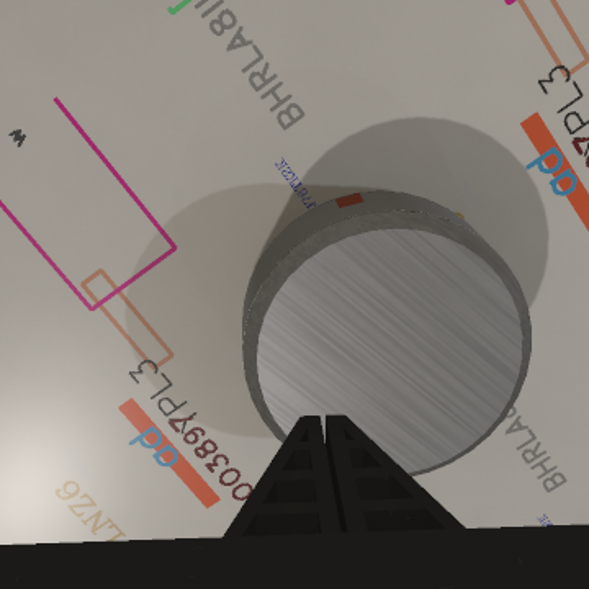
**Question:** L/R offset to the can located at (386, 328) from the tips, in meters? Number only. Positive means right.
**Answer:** 0.025

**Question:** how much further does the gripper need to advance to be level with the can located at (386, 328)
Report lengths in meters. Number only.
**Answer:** 0.088

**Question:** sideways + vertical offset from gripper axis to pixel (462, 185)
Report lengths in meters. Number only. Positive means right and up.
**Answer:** 0.052, 0.018

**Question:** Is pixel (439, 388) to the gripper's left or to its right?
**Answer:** right

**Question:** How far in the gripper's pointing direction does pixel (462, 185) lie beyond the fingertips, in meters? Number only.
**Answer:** 0.125

